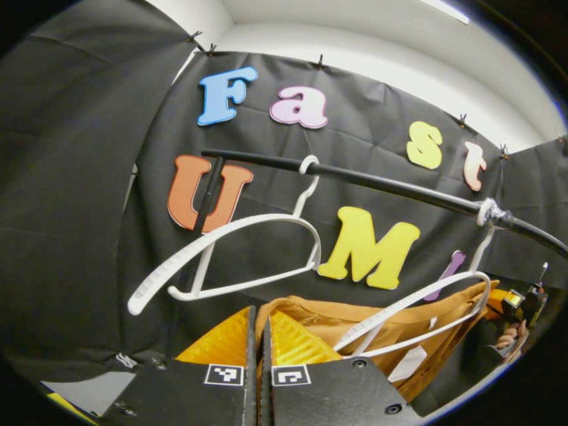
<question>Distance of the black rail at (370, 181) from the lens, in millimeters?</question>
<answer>231</answer>
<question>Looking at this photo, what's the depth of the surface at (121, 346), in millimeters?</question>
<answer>625</answer>
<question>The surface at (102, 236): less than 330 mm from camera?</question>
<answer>no</answer>
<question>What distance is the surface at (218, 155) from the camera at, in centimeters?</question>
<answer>35.9</answer>
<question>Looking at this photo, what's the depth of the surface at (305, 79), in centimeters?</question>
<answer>79.3</answer>
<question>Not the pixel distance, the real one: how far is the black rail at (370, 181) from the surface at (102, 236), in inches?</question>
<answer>33.6</answer>
